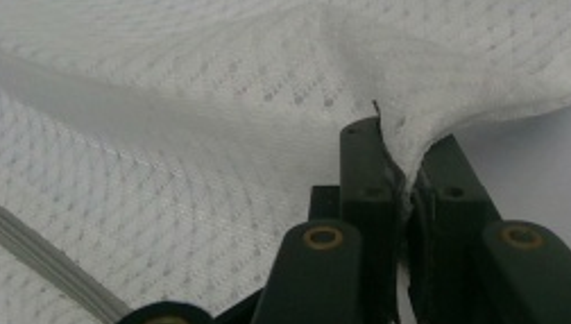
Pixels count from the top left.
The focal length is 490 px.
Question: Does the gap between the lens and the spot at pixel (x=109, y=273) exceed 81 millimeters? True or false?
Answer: true

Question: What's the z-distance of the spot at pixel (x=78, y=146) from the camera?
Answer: 181 millimeters

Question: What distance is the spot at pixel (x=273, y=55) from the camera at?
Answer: 147 millimeters

